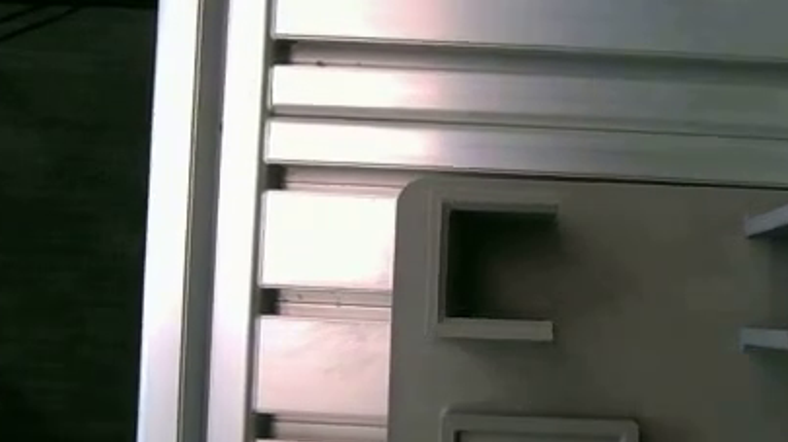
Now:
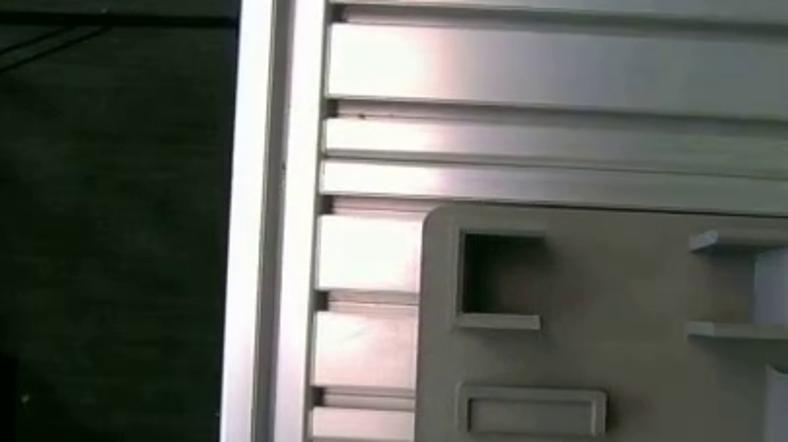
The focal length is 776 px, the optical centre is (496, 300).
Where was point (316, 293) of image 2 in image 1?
[260, 291]
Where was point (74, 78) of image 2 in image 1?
[45, 64]
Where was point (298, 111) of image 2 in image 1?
[237, 55]
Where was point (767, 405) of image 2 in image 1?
out of view
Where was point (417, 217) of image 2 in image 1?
[390, 193]
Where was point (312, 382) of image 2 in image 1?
[254, 407]
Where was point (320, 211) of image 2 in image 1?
[265, 185]
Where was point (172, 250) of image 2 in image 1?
hidden
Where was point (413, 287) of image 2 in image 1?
[385, 283]
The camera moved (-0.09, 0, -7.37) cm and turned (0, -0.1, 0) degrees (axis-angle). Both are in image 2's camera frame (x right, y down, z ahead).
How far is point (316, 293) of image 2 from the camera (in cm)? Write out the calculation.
Same point in image 1: (260, 291)
Lens distortion: small
Without the rotation = (260, 291) rotated by (0, 0.1, 0) degrees = (261, 291)
Shift in x = 261 - 316 = -55 px
Pixels from centre = 261 - 496 = -235 px
Depth = (focal length × move right - pixels from centre × move ahead) / shift = (776 × (-0.09) - (-235) × (-7.37)) / (-55) = (-69.84 - 1731.95) / (-55) = -1801.79 / (-55) = 32.8 cm
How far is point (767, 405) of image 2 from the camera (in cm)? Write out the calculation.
Same point in image 1: out of view, so can't triangulate
Estimated depth ≈ 31.1 cm
